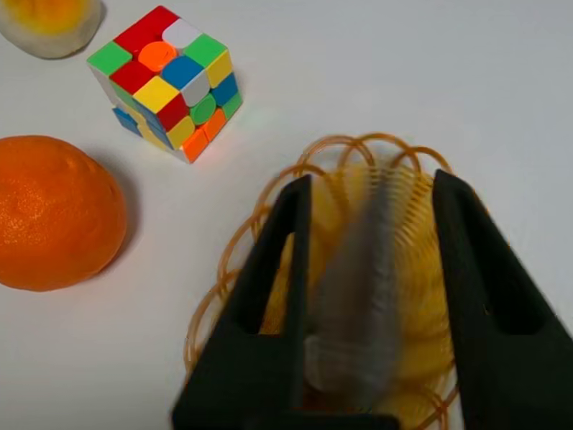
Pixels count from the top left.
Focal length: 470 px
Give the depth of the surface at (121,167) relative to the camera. About 30.6 centimetres.
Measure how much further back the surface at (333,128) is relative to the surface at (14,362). Something like 5.7 centimetres.
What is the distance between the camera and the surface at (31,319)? About 26.7 centimetres from the camera.
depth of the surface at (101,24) That's 36.0 centimetres.
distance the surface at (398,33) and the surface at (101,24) I'd say 22.4 centimetres.
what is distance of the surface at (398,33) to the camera Depth: 34.9 centimetres.
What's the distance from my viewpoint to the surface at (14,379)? It's roughly 25.4 centimetres from the lens.
